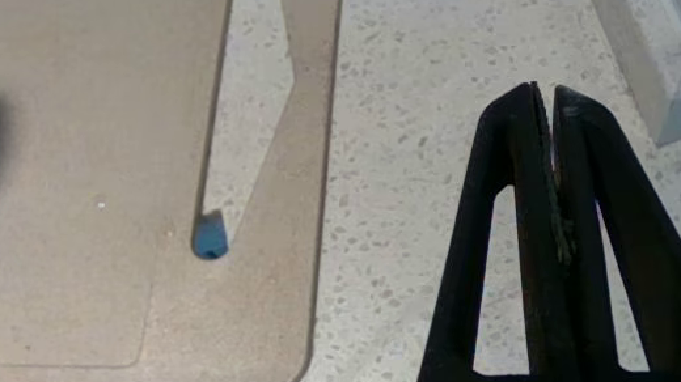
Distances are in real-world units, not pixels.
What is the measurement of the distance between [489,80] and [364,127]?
55 mm

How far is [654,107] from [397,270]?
11.6cm

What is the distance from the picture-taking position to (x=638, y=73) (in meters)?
0.316

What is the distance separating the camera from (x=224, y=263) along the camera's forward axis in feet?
1.105

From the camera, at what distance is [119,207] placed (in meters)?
0.353

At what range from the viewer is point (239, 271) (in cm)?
33.4

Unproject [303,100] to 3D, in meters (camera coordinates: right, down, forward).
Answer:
(-0.014, -0.038, 0.358)

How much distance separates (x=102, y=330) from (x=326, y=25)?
15.2 centimetres

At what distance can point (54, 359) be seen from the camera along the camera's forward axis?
0.335 metres

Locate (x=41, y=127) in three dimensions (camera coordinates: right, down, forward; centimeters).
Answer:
(-12.2, -2.7, 37.3)

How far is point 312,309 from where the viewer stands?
1.069 ft

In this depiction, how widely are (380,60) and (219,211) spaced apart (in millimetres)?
91

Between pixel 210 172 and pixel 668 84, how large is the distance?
0.182m

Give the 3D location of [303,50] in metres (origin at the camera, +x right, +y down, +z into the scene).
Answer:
(-0.015, -0.061, 0.368)

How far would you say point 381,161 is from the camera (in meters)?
0.344

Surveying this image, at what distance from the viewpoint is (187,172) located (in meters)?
0.354

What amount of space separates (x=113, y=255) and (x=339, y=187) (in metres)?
0.091

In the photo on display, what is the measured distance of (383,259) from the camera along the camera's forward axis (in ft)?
1.080
